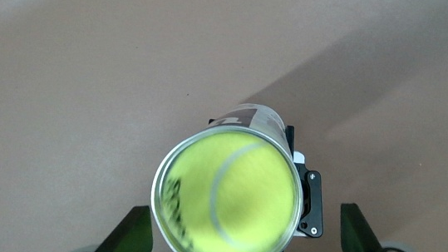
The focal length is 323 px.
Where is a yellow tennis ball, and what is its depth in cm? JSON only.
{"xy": [228, 200], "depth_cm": 16.5}
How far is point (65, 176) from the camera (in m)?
0.39
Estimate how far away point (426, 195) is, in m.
0.37
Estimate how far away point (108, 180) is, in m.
0.39
